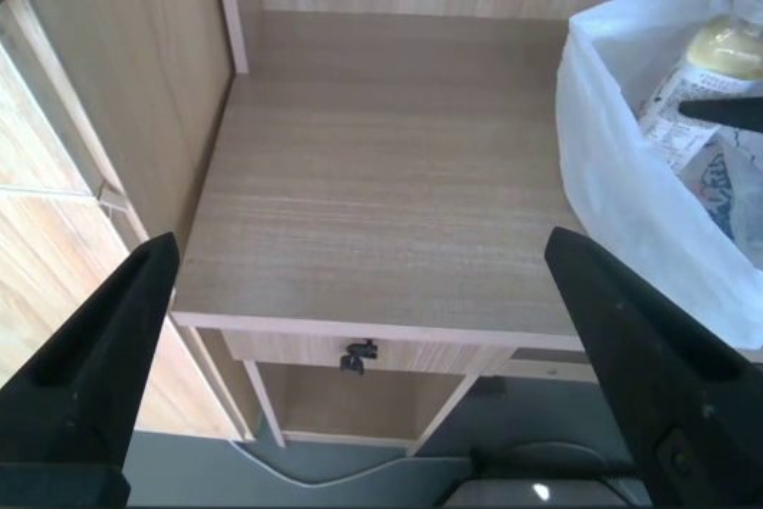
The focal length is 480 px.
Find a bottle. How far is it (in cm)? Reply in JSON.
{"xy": [726, 63], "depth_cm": 38.6}
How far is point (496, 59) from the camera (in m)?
0.603
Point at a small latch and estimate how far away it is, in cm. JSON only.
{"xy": [362, 351], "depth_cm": 44.2}
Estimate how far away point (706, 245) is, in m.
0.331
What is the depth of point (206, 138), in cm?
51.0
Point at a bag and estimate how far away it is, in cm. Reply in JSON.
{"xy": [643, 216], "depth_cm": 36.8}
